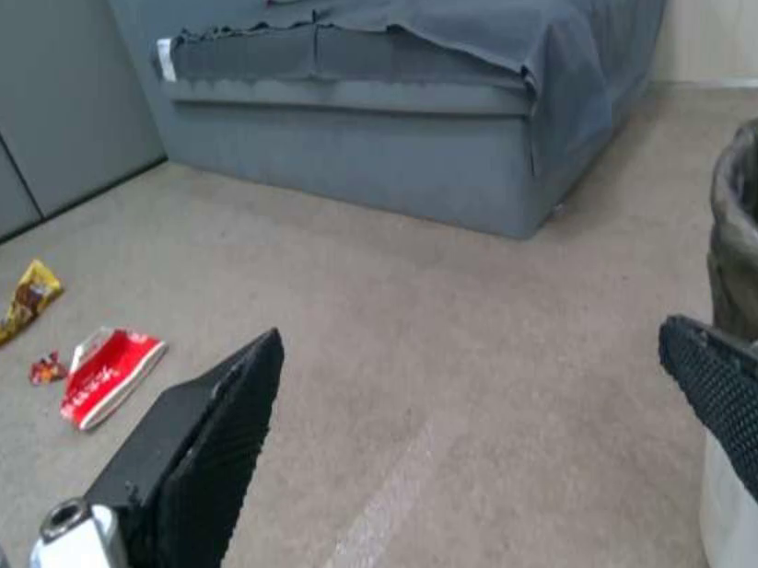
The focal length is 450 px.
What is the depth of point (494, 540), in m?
0.439
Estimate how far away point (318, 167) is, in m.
1.079
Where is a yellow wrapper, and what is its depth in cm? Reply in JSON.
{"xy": [27, 298], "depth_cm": 91.7}
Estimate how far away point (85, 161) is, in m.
1.363
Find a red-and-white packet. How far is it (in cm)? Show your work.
Pixel: (107, 375)
Edge pixels: (76, 346), (129, 393)
Size in pixels = sqrt((129 - 76)^2 + (393 - 346)^2) = 71 px
Real size: about 10.9 cm
Depth = focal length * real size / size in pixels = 450 * 10.9 / 71 = 69.1 cm
